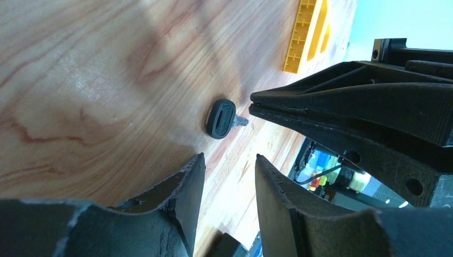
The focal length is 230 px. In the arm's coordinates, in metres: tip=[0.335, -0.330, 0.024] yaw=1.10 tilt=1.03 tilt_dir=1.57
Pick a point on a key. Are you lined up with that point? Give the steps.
Key: pixel (224, 120)
Where the gripper would land if lowered vertically: (207, 149)
Error right in the picture: about 0.011 m
Error up in the picture: about 0.019 m
Picture right, in the arm's axes = (cos(yaw), sin(yaw)) = (cos(1.10), sin(1.10)) = (0.454, 0.891)
Picture up, in the arm's axes = (-sin(yaw), cos(yaw)) = (-0.891, 0.454)
Move = error right * picture right + error up * picture up = 0.011 * (0.454, 0.891) + 0.019 * (-0.891, 0.454) = (-0.012, 0.018) m
New position = tip + move = (0.335, -0.330) + (-0.012, 0.018) = (0.323, -0.312) m
Distance to move = sqrt((-0.012)^2 + 0.018^2) = 0.022 m
Lined up (within 0.02 m)? 0.022 >= 0.02, so no
